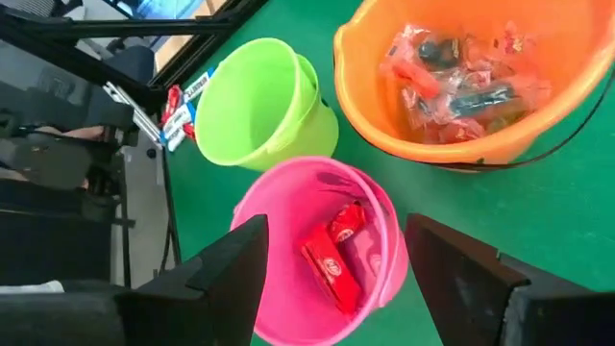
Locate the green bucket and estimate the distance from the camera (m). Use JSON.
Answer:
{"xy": [259, 101], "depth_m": 0.404}

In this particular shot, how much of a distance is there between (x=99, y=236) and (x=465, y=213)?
2.432m

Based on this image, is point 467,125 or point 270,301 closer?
point 467,125

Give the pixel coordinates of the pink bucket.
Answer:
[274, 255]

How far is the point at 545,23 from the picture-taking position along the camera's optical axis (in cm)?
21.3

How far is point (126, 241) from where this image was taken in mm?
2085

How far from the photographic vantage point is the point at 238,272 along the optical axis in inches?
2.91

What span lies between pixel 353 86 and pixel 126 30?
47.5cm

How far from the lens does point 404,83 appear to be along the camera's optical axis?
0.278 meters

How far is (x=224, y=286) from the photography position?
0.215 feet

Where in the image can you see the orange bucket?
(461, 66)

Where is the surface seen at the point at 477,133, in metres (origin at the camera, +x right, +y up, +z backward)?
(0.119, 0.030, -0.227)

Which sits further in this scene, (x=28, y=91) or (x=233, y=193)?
(x=28, y=91)

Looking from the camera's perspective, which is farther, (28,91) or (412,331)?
(28,91)

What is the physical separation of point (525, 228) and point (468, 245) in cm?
23.2

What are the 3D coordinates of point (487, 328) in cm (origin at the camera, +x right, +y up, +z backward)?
(3.7, -3.3, -6.6)

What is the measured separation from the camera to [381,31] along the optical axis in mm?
260

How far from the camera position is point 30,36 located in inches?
18.85

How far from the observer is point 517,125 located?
166mm

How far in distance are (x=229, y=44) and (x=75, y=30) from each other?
0.241 meters
